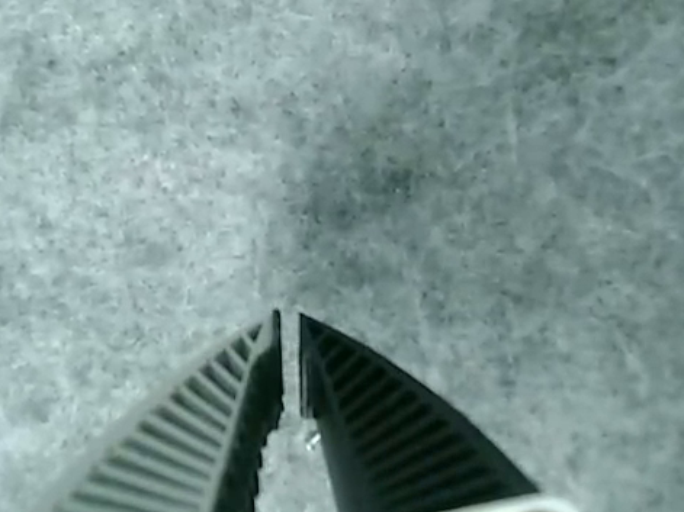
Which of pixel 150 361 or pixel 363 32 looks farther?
pixel 150 361

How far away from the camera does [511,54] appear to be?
0.393 ft

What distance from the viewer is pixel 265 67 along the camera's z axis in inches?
4.92

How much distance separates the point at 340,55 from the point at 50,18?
0.187 feet

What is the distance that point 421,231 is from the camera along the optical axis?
0.131 m

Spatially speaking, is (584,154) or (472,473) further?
(584,154)

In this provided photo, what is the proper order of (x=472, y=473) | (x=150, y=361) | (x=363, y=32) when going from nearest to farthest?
(x=472, y=473) < (x=363, y=32) < (x=150, y=361)

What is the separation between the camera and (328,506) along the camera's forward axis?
0.147 meters

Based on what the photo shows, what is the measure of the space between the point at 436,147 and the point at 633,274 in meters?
0.047

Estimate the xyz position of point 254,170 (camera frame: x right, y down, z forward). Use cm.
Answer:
(-1.7, -1.7, 13.0)

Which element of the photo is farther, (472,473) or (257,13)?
(257,13)

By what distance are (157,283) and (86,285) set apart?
0.050 feet

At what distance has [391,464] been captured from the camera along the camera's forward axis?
89mm

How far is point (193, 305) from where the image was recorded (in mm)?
139

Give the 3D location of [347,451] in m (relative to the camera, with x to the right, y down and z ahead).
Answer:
(0.001, 0.028, 0.094)

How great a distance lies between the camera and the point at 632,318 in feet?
0.431

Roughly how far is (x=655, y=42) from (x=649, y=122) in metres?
0.014

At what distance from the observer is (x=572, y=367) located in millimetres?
135

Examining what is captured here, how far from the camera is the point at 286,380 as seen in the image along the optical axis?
0.139m

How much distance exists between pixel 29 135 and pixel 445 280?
0.088 meters

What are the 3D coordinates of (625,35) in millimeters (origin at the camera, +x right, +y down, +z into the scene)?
(52, -40, 117)

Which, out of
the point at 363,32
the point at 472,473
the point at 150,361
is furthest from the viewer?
the point at 150,361

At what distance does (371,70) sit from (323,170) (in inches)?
0.84
